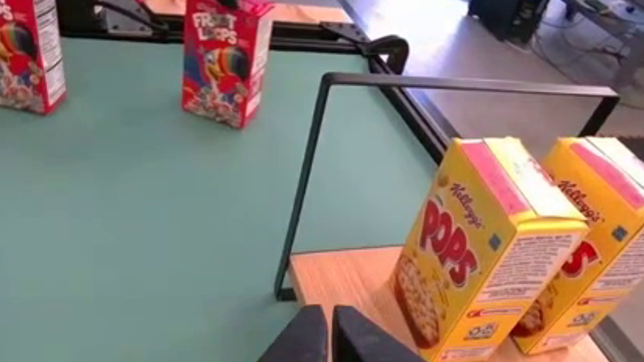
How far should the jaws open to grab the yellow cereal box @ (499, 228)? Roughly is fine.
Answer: 3 inches.
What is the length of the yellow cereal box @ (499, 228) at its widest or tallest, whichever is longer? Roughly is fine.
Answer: 5 inches.
